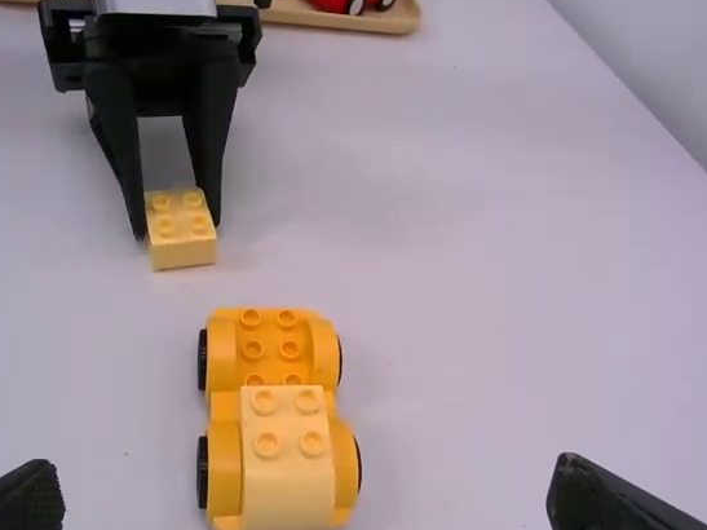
If I want a cropped picture showing the studded yellow block at [179, 221] without the pale yellow block at [288, 468], should I cut from the right or left side?

right

Which vertical edge of the picture, right or left, is furthest from the studded yellow block at [179, 221]?

right

